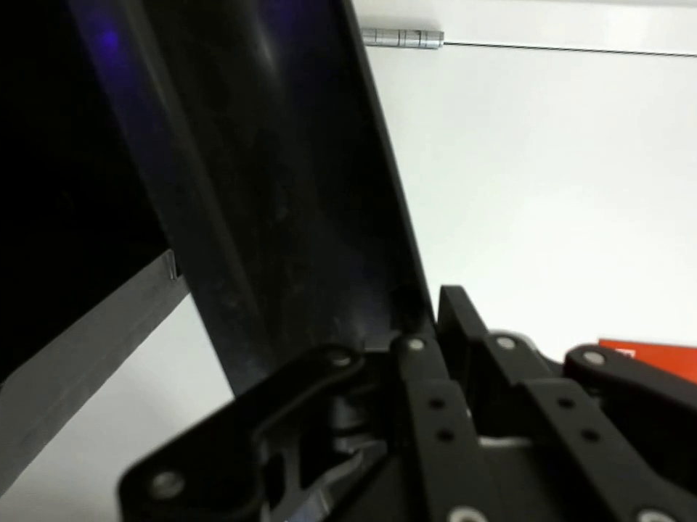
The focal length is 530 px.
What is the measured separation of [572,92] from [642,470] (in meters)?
0.621

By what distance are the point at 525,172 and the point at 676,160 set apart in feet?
0.548

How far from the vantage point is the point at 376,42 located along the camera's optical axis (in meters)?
0.614

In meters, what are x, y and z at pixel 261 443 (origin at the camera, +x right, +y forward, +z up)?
(-0.015, 0.093, -0.032)

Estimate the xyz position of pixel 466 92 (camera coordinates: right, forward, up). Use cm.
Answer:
(13.7, 62.8, 19.7)

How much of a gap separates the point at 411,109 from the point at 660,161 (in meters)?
0.293

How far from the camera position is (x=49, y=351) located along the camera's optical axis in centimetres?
30.6

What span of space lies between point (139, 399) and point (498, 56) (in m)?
0.655

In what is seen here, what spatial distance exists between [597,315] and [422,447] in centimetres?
67.3

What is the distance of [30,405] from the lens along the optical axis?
0.292m

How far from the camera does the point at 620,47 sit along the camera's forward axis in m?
0.600

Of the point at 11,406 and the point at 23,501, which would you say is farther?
the point at 23,501

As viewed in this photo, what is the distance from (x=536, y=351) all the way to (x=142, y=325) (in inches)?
15.08

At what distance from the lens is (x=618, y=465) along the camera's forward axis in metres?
0.081

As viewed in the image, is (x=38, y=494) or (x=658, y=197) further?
(x=38, y=494)

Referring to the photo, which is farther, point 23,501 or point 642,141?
point 23,501

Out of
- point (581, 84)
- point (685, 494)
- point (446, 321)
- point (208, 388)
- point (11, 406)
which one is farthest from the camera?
point (208, 388)

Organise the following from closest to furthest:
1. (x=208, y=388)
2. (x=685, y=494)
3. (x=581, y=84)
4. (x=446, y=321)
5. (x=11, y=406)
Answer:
(x=685, y=494), (x=446, y=321), (x=11, y=406), (x=581, y=84), (x=208, y=388)

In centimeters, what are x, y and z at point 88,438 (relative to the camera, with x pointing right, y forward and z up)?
(-38.8, 78.1, -26.5)

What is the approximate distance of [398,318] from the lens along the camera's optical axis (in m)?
0.156

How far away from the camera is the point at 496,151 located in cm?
64.3

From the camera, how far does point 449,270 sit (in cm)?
68.7

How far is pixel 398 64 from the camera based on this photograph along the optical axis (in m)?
0.626
